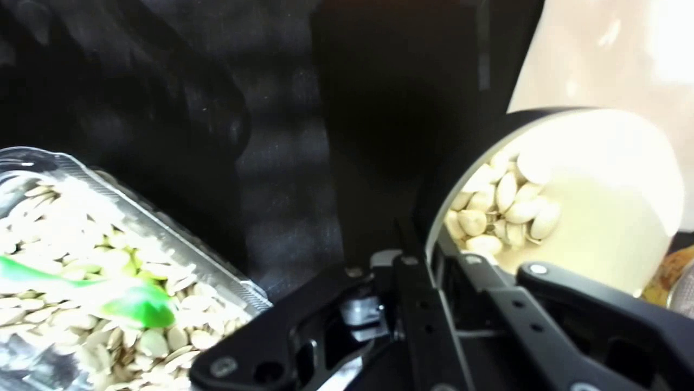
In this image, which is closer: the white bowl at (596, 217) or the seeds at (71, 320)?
The white bowl.
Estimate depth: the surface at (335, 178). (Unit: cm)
28.0 cm.
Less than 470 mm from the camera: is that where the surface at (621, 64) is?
Yes.
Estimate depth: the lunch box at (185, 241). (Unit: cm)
25.5 cm.
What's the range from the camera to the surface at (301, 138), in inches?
10.5 in.
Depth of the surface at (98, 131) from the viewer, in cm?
25.3 cm.
